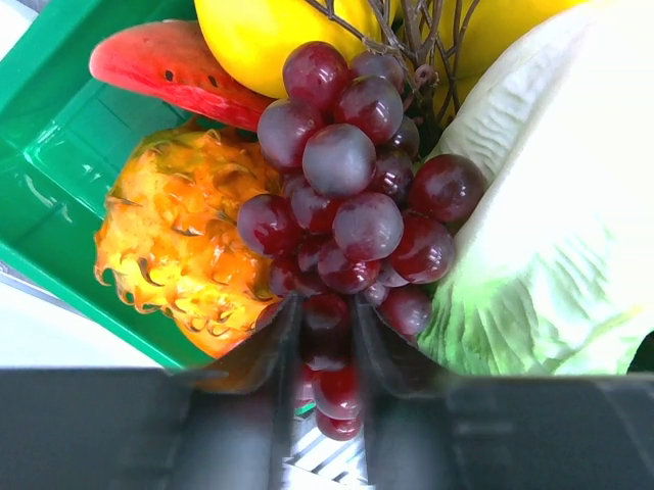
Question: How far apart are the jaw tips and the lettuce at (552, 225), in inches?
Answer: About 3.1 in from the lettuce at (552, 225).

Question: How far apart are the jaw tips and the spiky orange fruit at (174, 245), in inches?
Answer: About 2.5 in from the spiky orange fruit at (174, 245).

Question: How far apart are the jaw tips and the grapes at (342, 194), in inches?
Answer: About 2.0 in from the grapes at (342, 194).

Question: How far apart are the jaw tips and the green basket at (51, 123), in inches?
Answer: About 7.8 in from the green basket at (51, 123).

